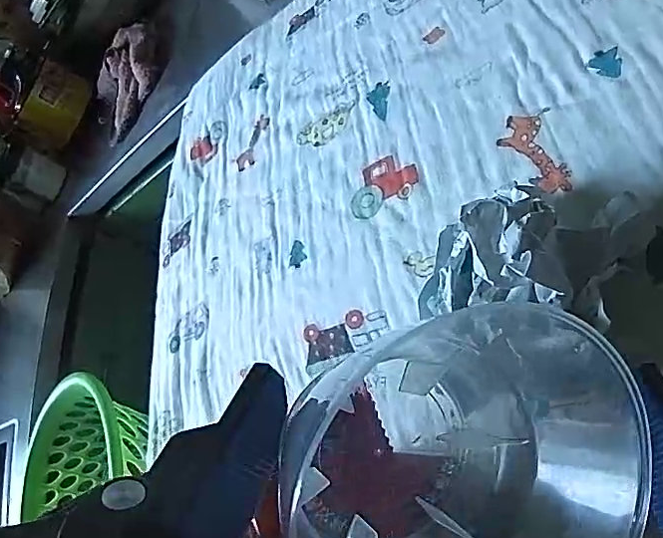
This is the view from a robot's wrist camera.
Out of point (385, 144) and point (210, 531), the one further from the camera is point (385, 144).
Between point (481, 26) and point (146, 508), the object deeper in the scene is point (481, 26).
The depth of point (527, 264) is 155 mm.
